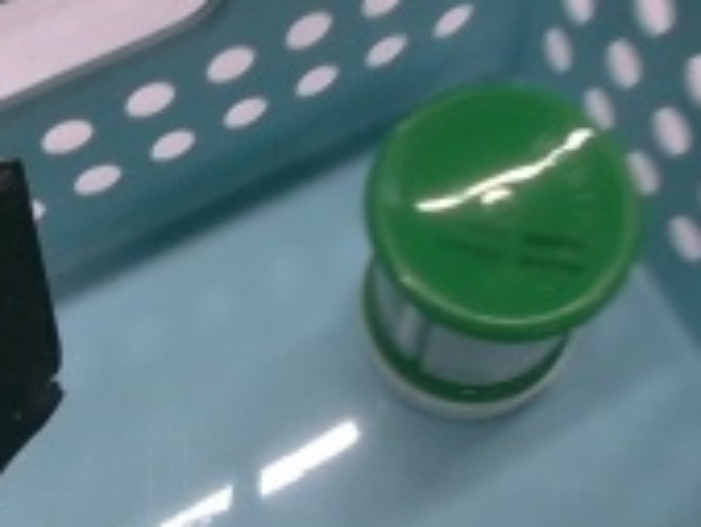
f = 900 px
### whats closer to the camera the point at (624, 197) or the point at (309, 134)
the point at (624, 197)

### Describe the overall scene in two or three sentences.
A small container with a shiny green top stands inside a blue plastic basket whose walls have rows of oval holes. Bright light reflects off the container's top and the smooth basket floor. A dark object, probably part of the gripper, pokes in at the left edge.

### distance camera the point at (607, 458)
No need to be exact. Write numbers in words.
one hundred sixty-seven millimetres

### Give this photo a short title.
Green-topped container in a blue basket

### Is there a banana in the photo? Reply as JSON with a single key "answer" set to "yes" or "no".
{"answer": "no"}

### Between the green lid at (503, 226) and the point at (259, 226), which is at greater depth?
the point at (259, 226)

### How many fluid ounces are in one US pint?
There are 16 US fluid ounces in one US pint.

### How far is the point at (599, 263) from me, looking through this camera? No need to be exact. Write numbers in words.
one hundred twenty-four millimetres

